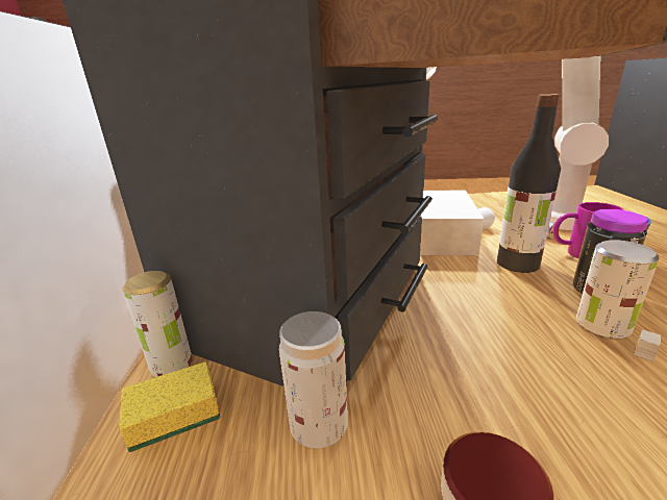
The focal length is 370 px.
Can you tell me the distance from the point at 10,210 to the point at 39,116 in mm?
170

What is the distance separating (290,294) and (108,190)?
0.585 meters

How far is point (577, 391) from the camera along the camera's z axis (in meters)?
0.422

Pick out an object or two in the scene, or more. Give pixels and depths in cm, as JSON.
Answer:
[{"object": "can", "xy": [157, 322], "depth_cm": 43.4}, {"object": "block", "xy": [647, 345], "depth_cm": 45.5}, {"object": "sponge", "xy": [167, 406], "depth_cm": 38.3}, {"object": "jar", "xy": [314, 378], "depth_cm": 32.7}]

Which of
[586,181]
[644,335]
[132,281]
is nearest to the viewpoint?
[132,281]

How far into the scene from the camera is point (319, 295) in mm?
364

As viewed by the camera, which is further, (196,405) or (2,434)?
(2,434)

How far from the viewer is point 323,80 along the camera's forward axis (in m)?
0.296

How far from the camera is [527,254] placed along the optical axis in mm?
658

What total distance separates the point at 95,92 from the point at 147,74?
8.6 centimetres

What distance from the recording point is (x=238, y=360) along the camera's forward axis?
471 millimetres

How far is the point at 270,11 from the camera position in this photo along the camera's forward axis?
272mm

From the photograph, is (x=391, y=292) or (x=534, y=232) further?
(x=534, y=232)

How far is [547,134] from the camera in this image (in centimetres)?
59.2

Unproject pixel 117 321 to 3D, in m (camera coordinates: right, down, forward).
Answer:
(-0.443, 0.146, 0.750)

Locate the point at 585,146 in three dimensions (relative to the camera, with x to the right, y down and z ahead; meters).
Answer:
(0.524, -0.216, 0.763)

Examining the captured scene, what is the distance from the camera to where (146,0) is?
31.5 centimetres

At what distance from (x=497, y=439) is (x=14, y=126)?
725mm
